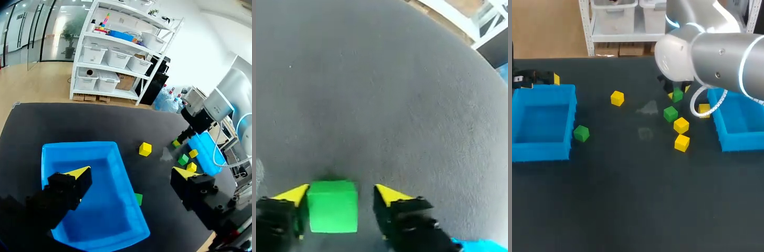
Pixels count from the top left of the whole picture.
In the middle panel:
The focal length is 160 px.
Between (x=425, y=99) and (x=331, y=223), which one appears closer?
(x=331, y=223)

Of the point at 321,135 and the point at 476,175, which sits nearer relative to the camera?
the point at 321,135

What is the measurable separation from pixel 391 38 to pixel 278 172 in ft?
0.490

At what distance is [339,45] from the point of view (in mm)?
119

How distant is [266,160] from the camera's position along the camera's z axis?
0.316 feet

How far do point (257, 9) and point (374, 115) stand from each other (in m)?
0.177

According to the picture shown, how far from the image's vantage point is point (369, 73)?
122mm

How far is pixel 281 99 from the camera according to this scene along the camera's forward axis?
4.07 inches

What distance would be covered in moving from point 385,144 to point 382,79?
0.165 ft

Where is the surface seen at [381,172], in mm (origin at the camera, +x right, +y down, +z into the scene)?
(0, 35, 118)

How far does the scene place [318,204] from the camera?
0.078 meters

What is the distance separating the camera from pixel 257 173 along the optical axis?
9.3 cm

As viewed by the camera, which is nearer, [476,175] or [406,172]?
[406,172]

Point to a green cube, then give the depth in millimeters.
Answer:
(333, 207), 80 millimeters

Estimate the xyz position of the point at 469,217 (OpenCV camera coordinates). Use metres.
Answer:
(0.105, 0.099, 0.139)

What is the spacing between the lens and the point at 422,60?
0.136 m

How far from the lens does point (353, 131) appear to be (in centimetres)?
11.5

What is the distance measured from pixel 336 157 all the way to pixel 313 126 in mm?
29
